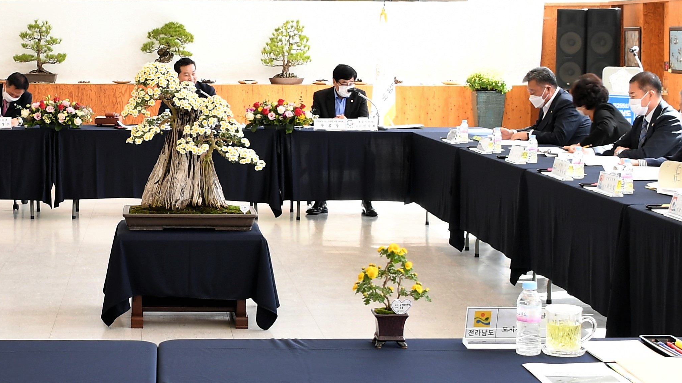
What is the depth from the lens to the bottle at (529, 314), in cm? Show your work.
Opposite edges: (530, 273), (527, 356)
Physical span across the line of sight: about 19.5 cm
Apparent span = sqrt((530 - 527)^2 + (356 - 273)^2) = 83 px
Focal length: about 1410 px
Depth = focal length * physical span / apparent span = 1410 * 19.5 / 83 = 331.3 cm
